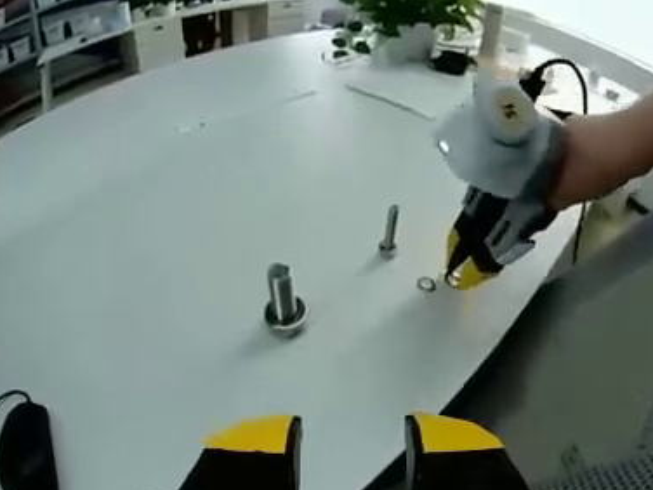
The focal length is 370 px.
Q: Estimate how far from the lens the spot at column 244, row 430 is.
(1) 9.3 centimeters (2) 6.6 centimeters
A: (1) 9.3 centimeters
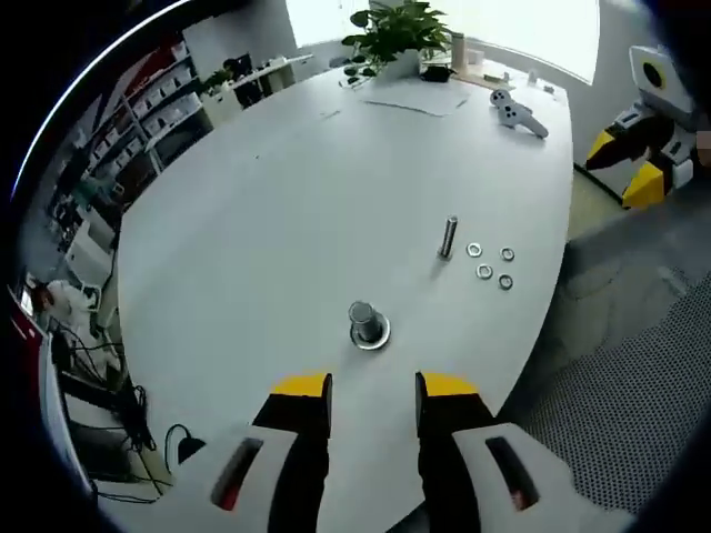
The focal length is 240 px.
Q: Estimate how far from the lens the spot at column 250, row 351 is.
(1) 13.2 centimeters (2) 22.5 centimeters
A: (2) 22.5 centimeters
